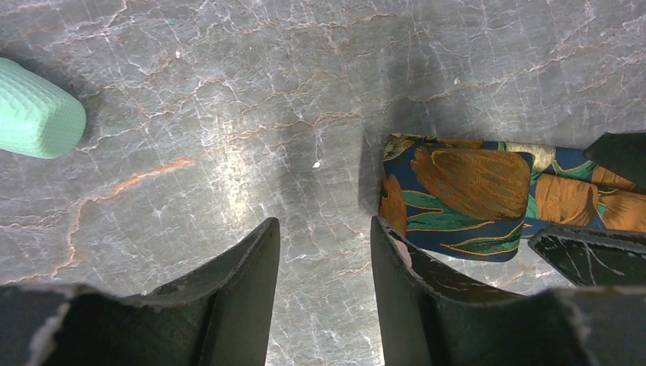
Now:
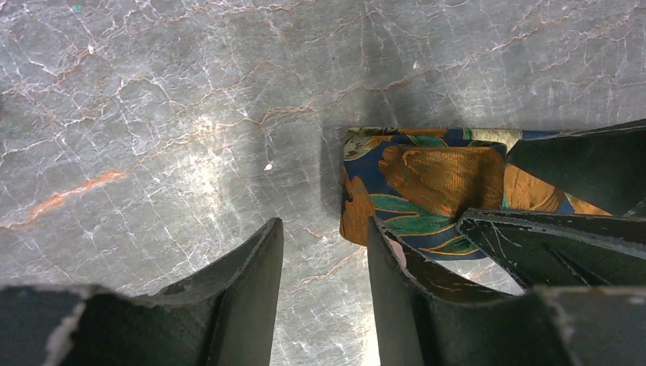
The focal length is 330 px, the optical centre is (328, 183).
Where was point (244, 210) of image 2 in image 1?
[291, 202]
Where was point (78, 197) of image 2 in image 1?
[152, 179]
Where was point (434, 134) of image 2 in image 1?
[471, 145]
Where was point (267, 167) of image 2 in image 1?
[316, 165]
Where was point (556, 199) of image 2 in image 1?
[587, 214]
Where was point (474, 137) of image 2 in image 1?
[508, 149]
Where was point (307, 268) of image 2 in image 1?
[343, 261]
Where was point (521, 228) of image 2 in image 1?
moved
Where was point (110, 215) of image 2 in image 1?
[176, 197]
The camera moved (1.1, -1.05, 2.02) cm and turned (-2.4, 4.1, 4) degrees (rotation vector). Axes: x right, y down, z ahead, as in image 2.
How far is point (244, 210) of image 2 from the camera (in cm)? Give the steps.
In image 1: (291, 202)
Lens distortion: small
With the camera's turn undone = (291, 202) rotated by (2.4, -4.1, -4) degrees = (268, 192)
Parallax in x = 268 − 244 = 24 px
Pixels from centre = 268 − 328 = -60 px
Depth = (focal length × move right − pixels from centre × move ahead) ÷ parallax = (330 × 1.1 − (-60) × 2.02) ÷ 24 = (363 − (-121.2)) ÷ 24 = 484.2 ÷ 24 = 20.2 cm
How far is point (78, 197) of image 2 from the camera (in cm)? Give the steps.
In image 1: (152, 179)
Lens distortion: small
With the camera's turn undone = (152, 179) rotated by (2.4, -4.1, -4) degrees = (120, 178)
Parallax in x = 120 − 78 = 42 px
Pixels from centre = 120 − 328 = -208 px
Depth = (focal length × move right − pixels from centre × move ahead) ÷ parallax = (330 × 1.1 − (-208) × 2.02) ÷ 42 = (363 − (-420.16)) ÷ 42 = 783.16 ÷ 42 = 18.6 cm
